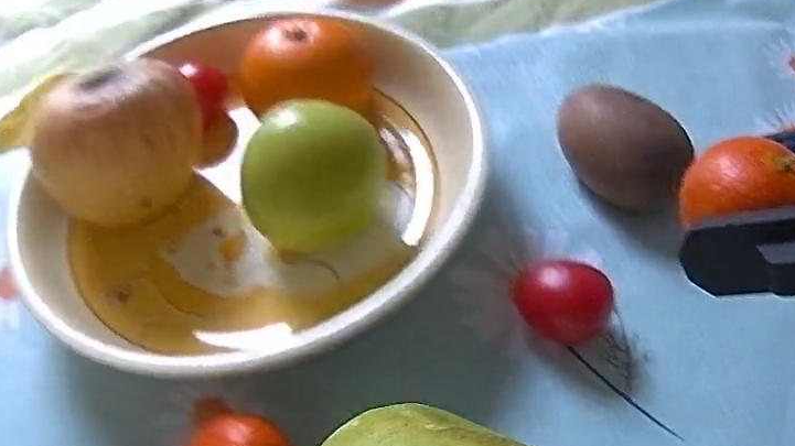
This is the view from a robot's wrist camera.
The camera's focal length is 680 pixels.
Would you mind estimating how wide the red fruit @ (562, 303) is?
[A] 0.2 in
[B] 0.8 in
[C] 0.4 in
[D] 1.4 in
D
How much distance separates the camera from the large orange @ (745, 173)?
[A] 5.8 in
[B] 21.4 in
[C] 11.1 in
A
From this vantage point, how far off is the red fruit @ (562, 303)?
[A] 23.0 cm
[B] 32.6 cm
A
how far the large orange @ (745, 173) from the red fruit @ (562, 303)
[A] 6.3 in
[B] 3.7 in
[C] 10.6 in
B
